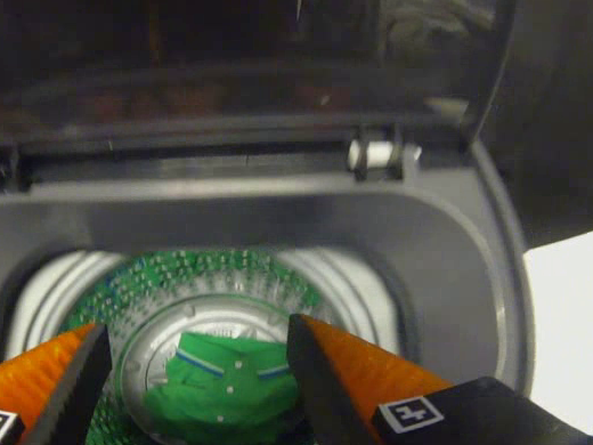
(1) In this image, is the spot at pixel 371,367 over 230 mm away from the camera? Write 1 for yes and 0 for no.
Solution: 0
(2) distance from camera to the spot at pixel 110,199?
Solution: 183 mm
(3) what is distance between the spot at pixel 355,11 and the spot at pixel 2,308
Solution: 306 mm
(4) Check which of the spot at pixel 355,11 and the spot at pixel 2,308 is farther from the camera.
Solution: the spot at pixel 2,308
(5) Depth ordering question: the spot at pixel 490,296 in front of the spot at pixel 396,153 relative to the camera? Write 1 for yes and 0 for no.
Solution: 1
